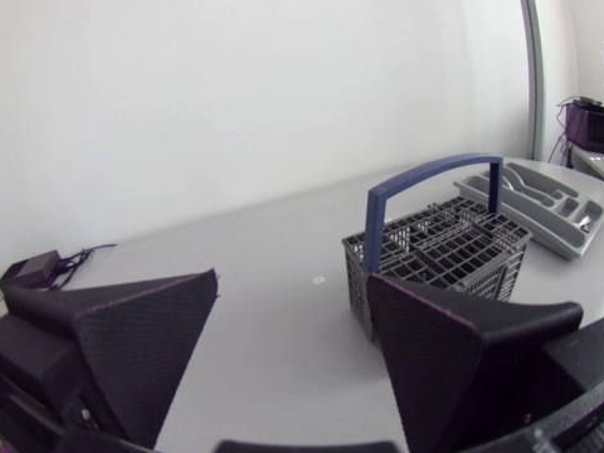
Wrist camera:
What's the camera's distance to pixel 326,76?
Options: 0.703 m | 0.332 m | 1.488 m
-> 0.703 m
is pixel 330,178 closer than 0.39 m to the camera
Options: No | Yes
-> No
Pixel 326,83 — depth?
Options: 0.367 m | 0.713 m
-> 0.713 m
Camera-to-pixel 514,238 range?
Options: 1.289 m | 0.285 m | 2.741 m | 0.606 m
-> 0.285 m
At what distance from the camera does pixel 209,344 appear?
Options: 1.599 m | 0.778 m | 0.378 m | 3.289 m
-> 0.378 m
Check whether the distance from the camera to pixel 219,269 exceeds 0.7 m.
Options: Yes | No
-> No
